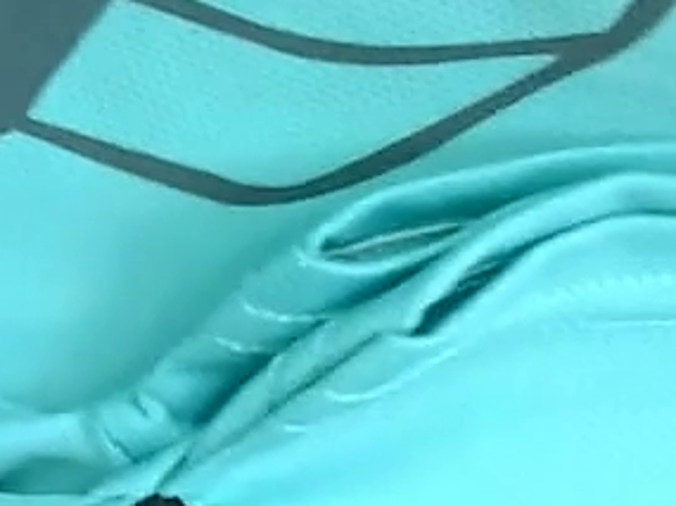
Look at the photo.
depth of the point at (22, 331)	15 centimetres.
lens-to-point at (416, 226) distance	15 centimetres.
distance the point at (473, 488) to the point at (603, 350)	3 centimetres.
the point at (603, 350) depth from viewpoint	15 centimetres.
